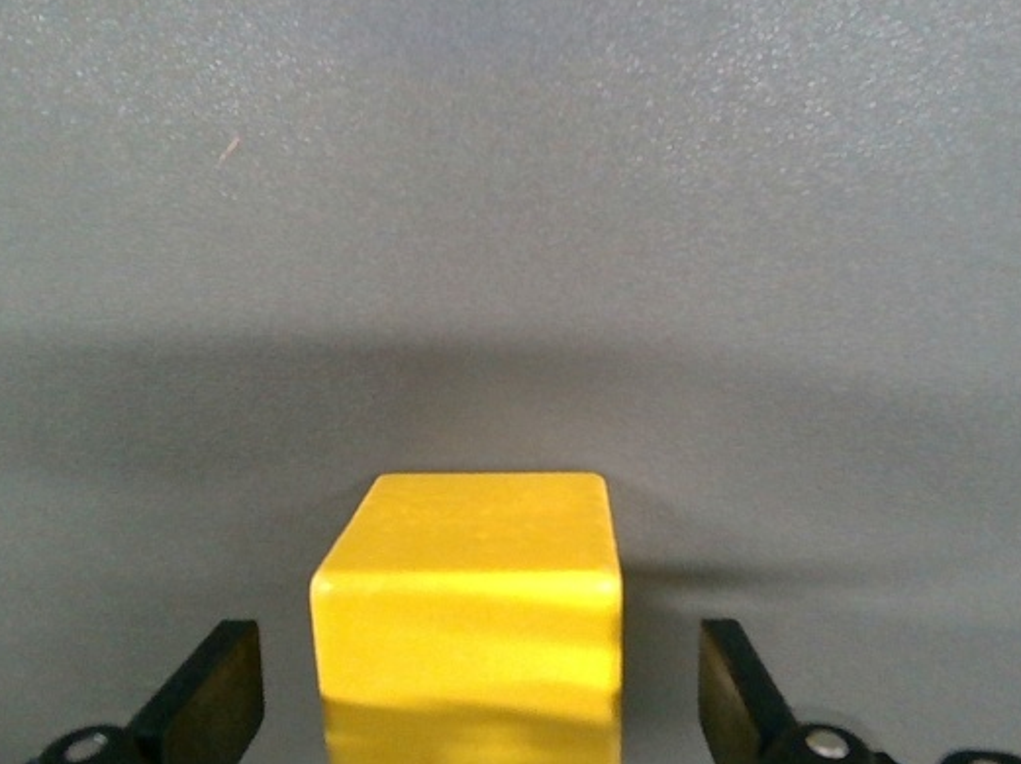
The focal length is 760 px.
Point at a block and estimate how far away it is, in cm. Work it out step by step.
Pixel: (471, 670)
Edge pixels: (314, 653), (622, 653)
Apparent span = 622 - 314 = 308 px
Physical span: about 4.9 cm
Depth = focal length * physical span / apparent span = 760 * 4.9 / 308 = 12.1 cm
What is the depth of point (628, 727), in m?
0.179
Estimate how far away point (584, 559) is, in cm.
12.3
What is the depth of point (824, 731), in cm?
10.8
